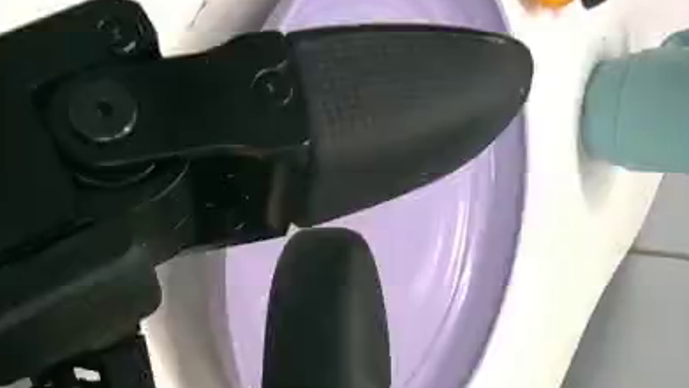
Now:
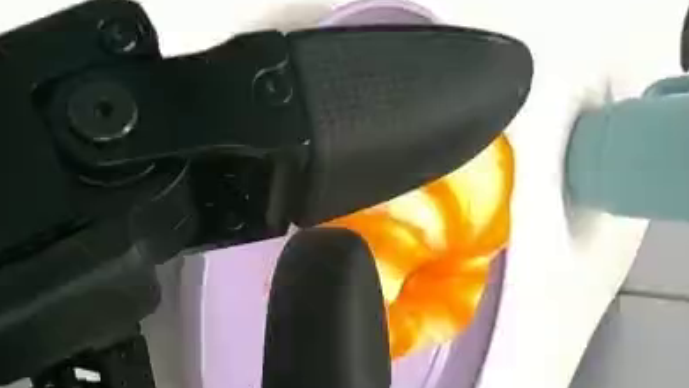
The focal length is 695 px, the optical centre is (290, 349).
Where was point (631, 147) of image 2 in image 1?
[648, 100]
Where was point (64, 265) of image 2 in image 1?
on the gripper
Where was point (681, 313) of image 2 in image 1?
out of view
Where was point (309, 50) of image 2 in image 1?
on the gripper
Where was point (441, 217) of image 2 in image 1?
hidden
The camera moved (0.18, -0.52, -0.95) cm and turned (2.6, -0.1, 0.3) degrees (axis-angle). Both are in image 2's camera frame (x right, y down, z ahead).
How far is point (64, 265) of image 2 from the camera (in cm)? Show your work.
Same point in image 1: it moves with the camera, so can't triangulate
Estimated depth ≈ 6.6 cm
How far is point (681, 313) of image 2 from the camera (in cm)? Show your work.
Same point in image 1: out of view, so can't triangulate
Estimated depth ≈ 52.2 cm
